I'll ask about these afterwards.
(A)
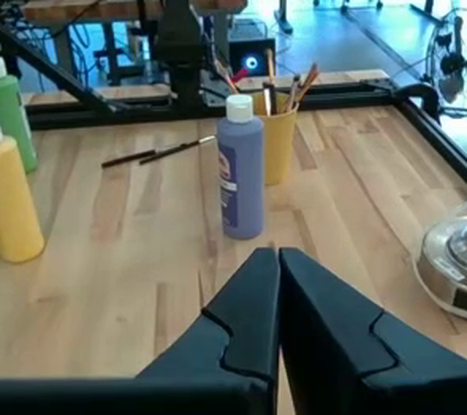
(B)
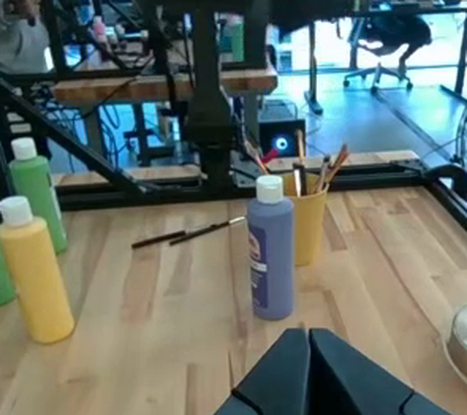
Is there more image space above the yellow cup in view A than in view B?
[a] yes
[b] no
[b] no
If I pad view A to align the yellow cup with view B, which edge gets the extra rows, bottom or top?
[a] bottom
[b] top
[b] top
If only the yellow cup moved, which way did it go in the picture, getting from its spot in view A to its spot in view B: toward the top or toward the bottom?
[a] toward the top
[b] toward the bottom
[b] toward the bottom
